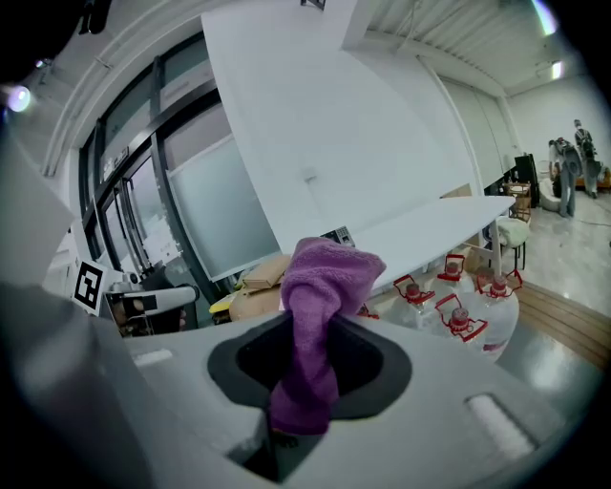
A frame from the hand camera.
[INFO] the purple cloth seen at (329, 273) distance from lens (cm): 10
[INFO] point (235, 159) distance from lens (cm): 116
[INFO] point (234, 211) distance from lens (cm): 127
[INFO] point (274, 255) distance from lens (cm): 138
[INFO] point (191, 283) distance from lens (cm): 129
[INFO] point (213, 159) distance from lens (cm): 115
